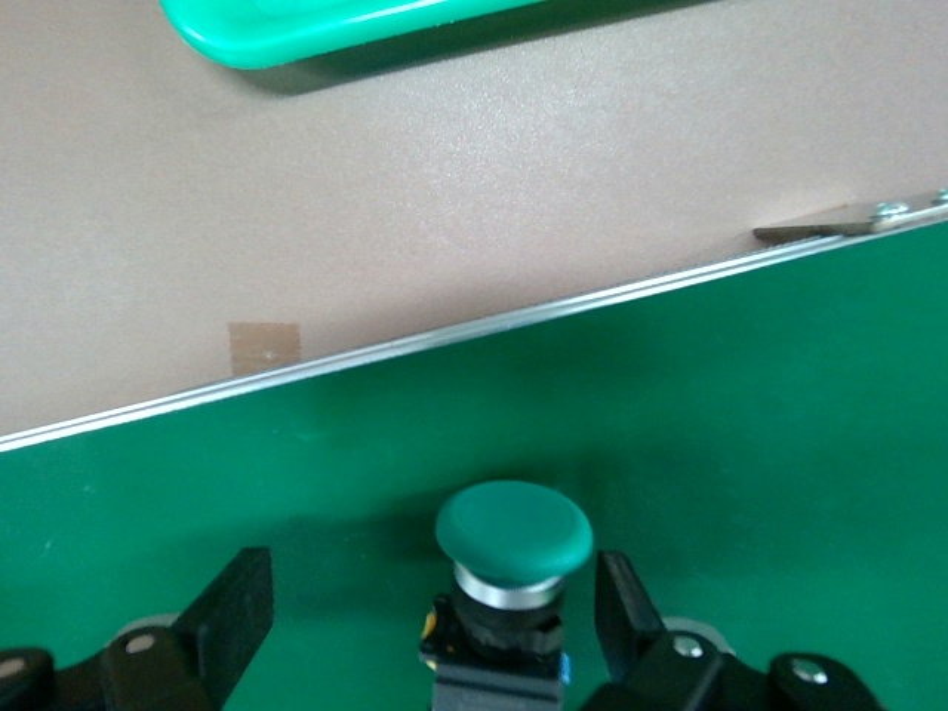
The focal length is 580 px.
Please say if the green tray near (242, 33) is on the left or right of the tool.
Left, as far as I can tell.
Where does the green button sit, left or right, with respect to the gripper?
Confirmed: right.
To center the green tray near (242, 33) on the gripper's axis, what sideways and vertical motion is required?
Move 65 mm left and 161 mm up.
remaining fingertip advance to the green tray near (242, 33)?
Approximately 39 mm.
